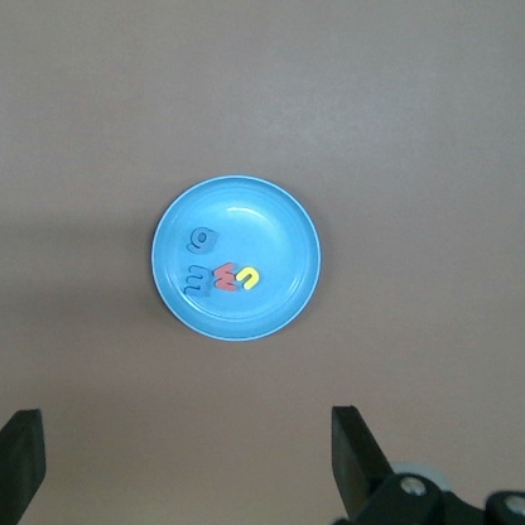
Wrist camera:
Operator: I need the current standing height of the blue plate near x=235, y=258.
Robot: 0.7 inches
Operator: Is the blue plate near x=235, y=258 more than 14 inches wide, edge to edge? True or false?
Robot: false
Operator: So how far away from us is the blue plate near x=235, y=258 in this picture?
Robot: 23.1 inches
